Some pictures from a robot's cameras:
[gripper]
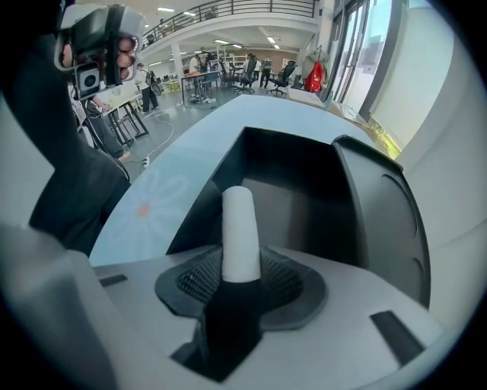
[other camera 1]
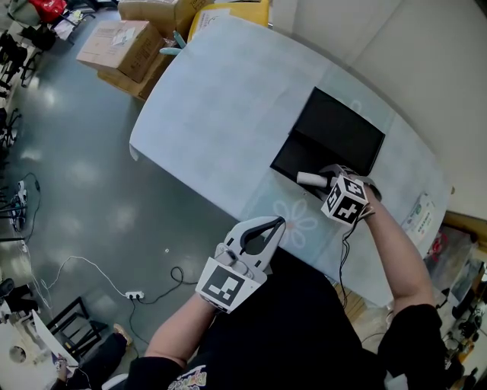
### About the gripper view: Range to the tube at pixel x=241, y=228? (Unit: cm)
Maybe 10.6 centimetres.

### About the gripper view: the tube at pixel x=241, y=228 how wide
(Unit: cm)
Roughly 3.4 centimetres.

